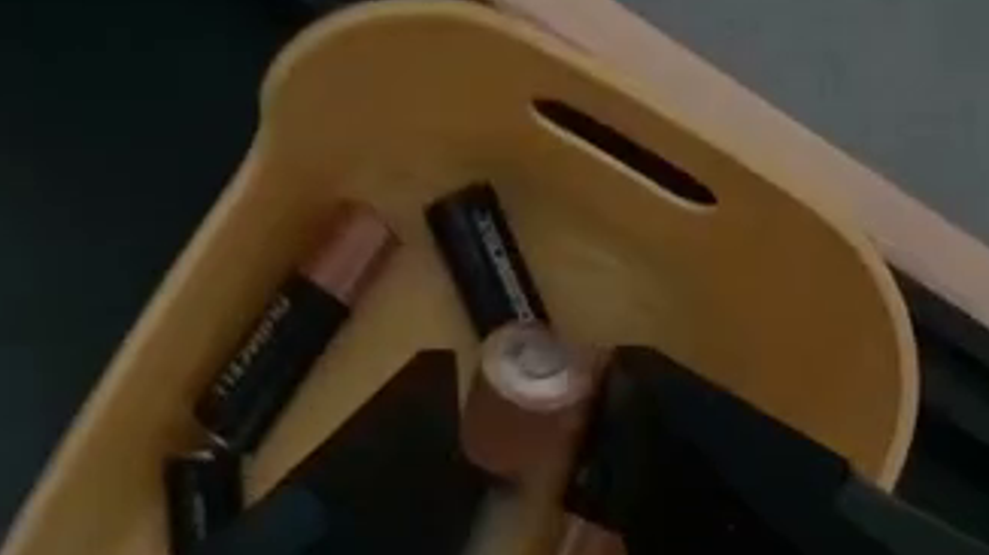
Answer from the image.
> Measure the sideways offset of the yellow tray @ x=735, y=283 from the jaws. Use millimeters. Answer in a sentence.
The lateral move that lines the hand up with the yellow tray @ x=735, y=283 is 39 mm right.
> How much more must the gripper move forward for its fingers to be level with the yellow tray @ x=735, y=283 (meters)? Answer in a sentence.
In the gripper's forward direction, the gap from the tips to the yellow tray @ x=735, y=283 measures 0.050 m.
